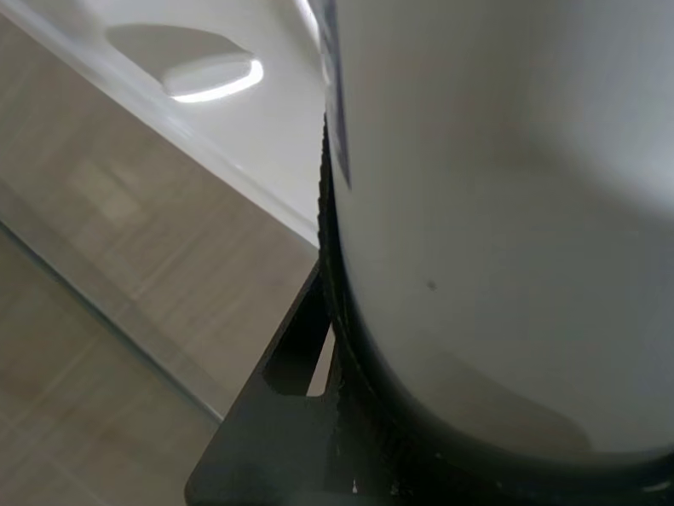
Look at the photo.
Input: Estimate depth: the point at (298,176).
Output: 9.8 in
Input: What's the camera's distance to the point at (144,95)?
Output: 9.8 in
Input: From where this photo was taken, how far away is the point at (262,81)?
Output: 9.4 in
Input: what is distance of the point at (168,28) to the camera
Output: 9.3 in
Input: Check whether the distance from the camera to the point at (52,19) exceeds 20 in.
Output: No
